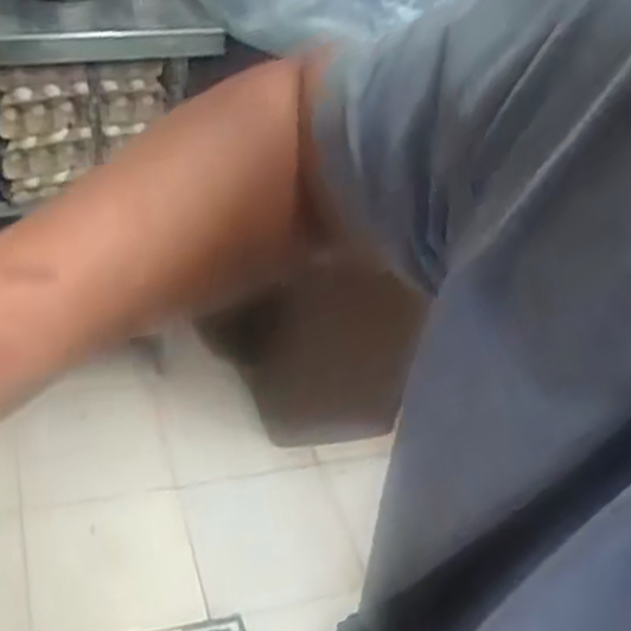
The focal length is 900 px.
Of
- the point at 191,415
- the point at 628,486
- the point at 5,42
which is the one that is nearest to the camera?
the point at 628,486

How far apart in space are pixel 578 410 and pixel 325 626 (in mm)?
1497

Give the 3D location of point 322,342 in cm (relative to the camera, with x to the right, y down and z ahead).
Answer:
(0.6, 2.5, 86.4)

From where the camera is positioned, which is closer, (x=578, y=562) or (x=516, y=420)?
(x=578, y=562)

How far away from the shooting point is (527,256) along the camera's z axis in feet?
0.830

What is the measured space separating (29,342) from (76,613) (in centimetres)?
146.5

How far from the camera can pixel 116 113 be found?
155.7 centimetres

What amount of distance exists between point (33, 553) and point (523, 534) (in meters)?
1.490

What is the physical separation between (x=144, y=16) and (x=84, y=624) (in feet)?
3.525

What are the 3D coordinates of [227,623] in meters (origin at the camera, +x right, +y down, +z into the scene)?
(-0.157, 0.544, 1.599)

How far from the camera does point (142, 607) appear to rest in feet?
5.499

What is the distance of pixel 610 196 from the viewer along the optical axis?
233 mm

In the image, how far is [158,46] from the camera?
4.803ft

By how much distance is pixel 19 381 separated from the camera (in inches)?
11.09

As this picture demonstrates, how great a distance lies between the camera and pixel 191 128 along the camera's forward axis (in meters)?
0.356

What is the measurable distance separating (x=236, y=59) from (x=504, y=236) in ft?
4.563

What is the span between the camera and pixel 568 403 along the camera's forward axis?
0.238 meters

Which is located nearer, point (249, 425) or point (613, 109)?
point (613, 109)

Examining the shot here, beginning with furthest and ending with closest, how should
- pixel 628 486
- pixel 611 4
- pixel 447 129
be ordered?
pixel 447 129, pixel 611 4, pixel 628 486

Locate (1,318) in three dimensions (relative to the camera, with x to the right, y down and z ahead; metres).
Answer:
(-0.100, 0.001, 0.282)

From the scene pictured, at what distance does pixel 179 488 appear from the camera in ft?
5.867

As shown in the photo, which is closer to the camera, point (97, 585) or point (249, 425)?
point (97, 585)

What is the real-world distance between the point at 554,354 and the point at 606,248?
0.031m
